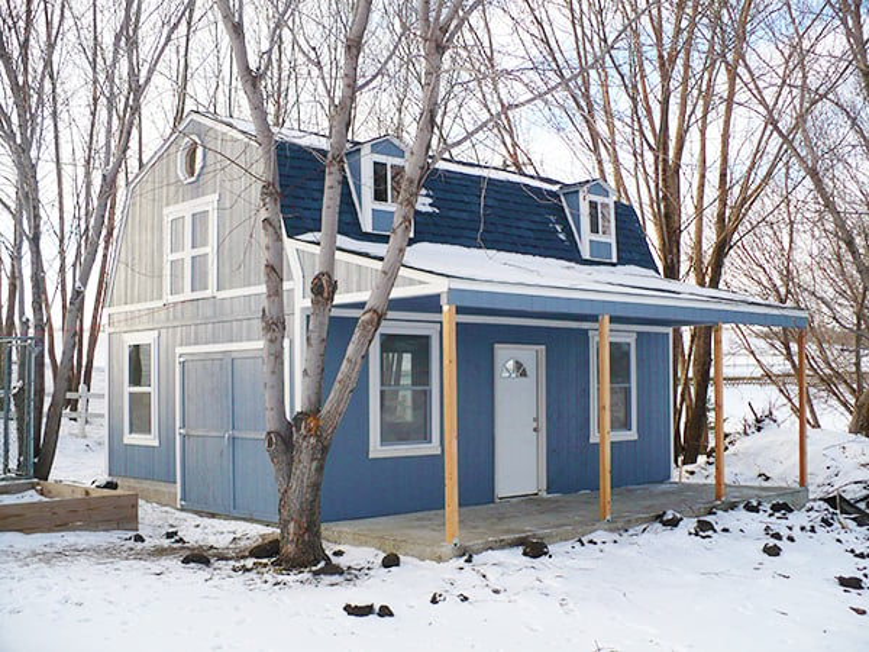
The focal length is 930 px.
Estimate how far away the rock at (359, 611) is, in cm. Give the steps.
Endpoints: (343, 609), (375, 609)
Physical span ≈ 22.6 cm
Apparent span = 375 − 343 = 32 px
Depth = focal length × physical span ÷ apparent span = 930 × 22.6 ÷ 32 = 656.8 cm
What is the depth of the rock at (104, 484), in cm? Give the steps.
Endpoints: (91, 482), (118, 485)
Physical span ≈ 35.2 cm
Apparent span = √((118 − 91)² + (485 − 482)²) = 27 px
Depth = focal length × physical span ÷ apparent span = 930 × 35.2 ÷ 27 = 1212.4 cm
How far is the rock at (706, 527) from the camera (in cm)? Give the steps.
Endpoints: (691, 531), (717, 531)
Physical span ≈ 27.2 cm
Apparent span = 717 − 691 = 26 px
Depth = focal length × physical span ÷ apparent span = 930 × 27.2 ÷ 26 = 972.9 cm
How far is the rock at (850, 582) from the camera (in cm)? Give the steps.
Endpoints: (836, 581), (864, 584)
Physical span ≈ 23.3 cm
Apparent span = √((864 − 836)² + (584 − 581)²) = 28 px
Depth = focal length × physical span ÷ apparent span = 930 × 23.3 ÷ 28 = 773.9 cm
